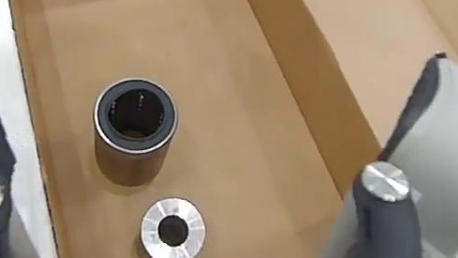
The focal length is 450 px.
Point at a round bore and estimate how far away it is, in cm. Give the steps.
Location: (172, 226)
Edge pixels: (140, 232), (205, 232)
Apparent size = 205 - 140 = 65 px
Actual size ≈ 3.8 cm
Distance from the camera = focal length * actual size / apparent size = 450 * 3.8 / 65 = 26.3 cm
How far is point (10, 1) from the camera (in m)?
0.308
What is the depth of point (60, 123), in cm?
33.3
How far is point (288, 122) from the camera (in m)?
0.363
